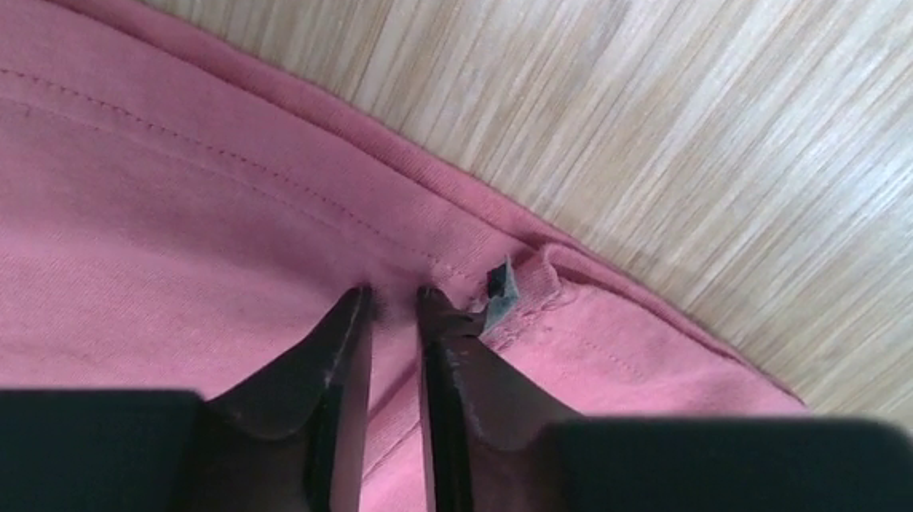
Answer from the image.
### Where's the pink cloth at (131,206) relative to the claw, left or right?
left

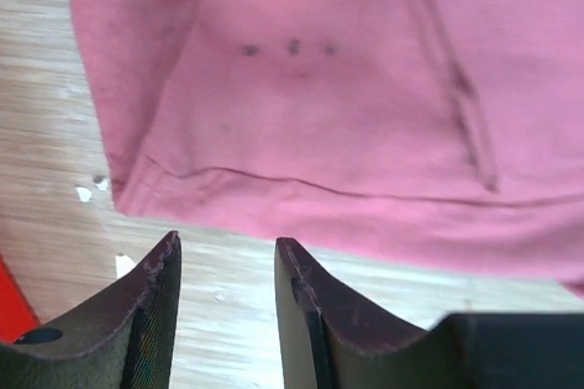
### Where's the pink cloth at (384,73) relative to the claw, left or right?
right

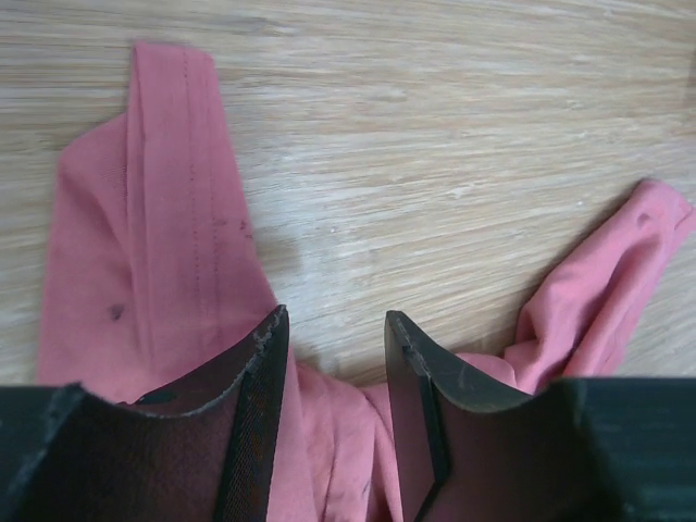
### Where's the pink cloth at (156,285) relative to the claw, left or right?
left

